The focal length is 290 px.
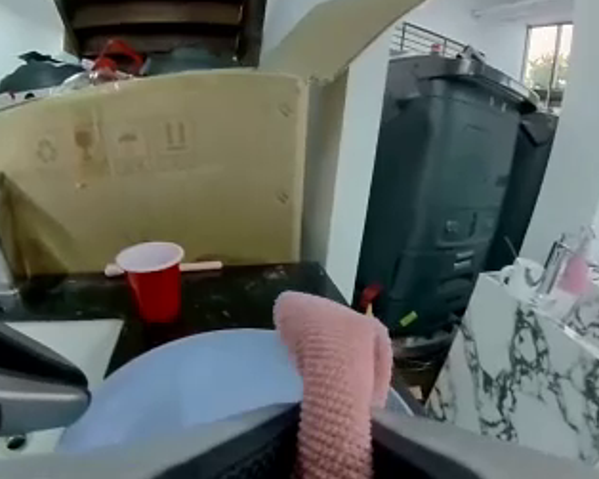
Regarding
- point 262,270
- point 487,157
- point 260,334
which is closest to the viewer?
point 260,334

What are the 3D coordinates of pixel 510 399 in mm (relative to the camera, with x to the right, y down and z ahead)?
(483, 367, 504)

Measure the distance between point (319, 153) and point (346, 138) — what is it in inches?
4.36

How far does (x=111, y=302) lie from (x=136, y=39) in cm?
235.3

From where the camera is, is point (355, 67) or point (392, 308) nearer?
point (355, 67)

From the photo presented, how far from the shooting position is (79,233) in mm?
385

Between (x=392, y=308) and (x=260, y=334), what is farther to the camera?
(x=392, y=308)

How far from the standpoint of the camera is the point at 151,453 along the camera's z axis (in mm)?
57

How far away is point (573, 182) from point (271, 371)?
1160 millimetres

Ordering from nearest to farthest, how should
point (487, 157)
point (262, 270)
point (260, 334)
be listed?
1. point (260, 334)
2. point (262, 270)
3. point (487, 157)

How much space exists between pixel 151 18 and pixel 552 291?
2.63 metres

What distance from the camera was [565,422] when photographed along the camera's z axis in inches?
14.26

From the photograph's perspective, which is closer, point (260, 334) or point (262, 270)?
point (260, 334)

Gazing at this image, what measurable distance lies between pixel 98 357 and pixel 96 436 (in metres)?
0.13

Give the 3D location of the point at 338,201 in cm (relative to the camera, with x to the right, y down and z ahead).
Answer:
(9.4, -9.4, 69.8)

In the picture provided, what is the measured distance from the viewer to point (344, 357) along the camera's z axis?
89 mm

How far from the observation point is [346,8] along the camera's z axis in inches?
19.29

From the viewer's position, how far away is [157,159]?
14.18 inches

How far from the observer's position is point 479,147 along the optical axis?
0.80 m

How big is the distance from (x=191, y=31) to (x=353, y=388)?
100.82 inches

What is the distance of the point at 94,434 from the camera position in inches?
6.30

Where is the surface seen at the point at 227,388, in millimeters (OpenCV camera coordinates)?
(-67, 134, 241)

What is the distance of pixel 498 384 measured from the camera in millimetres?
541
